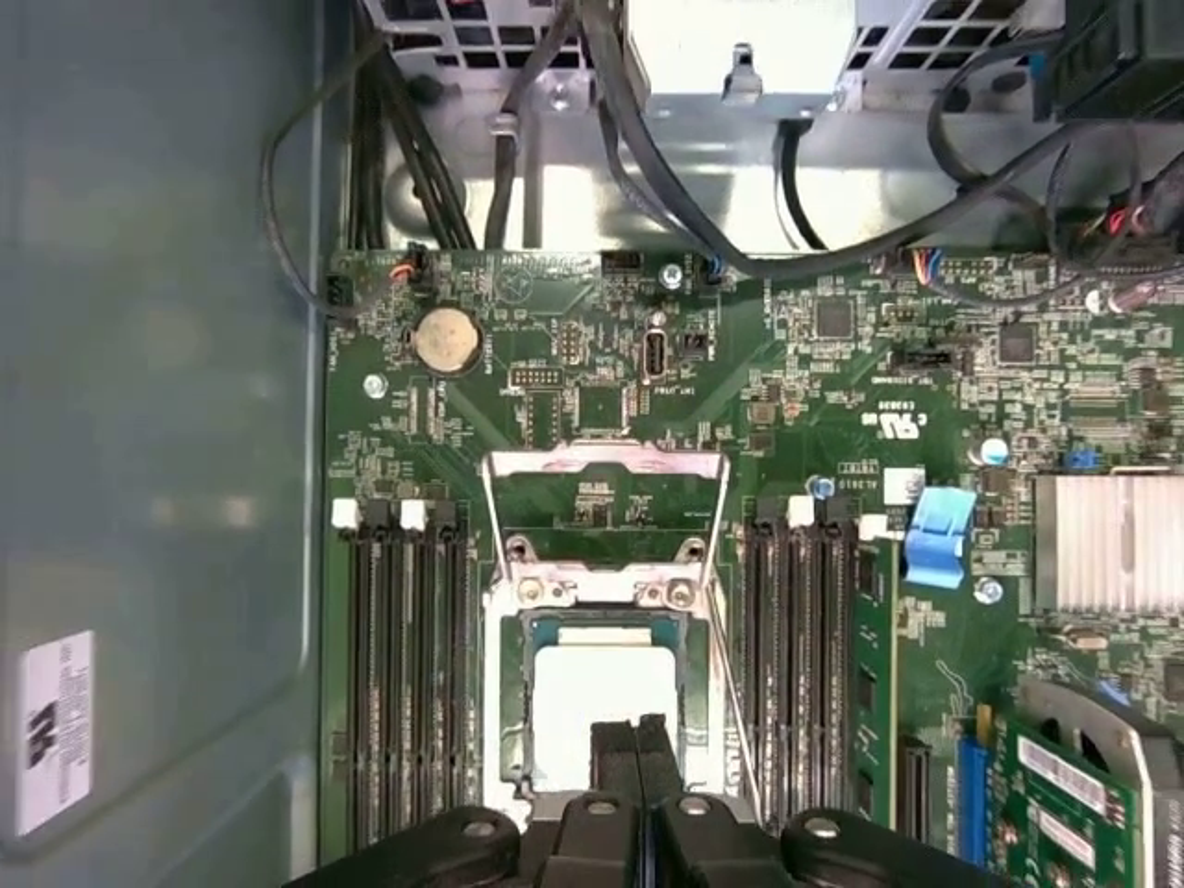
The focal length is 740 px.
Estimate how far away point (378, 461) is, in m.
0.235
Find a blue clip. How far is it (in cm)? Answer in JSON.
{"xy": [938, 526], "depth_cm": 22.6}
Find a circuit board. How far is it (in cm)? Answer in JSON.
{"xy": [837, 396], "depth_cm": 23.2}
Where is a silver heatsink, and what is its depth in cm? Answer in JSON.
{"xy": [1107, 528], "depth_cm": 22.1}
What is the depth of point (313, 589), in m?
0.230
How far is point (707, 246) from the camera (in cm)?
20.0
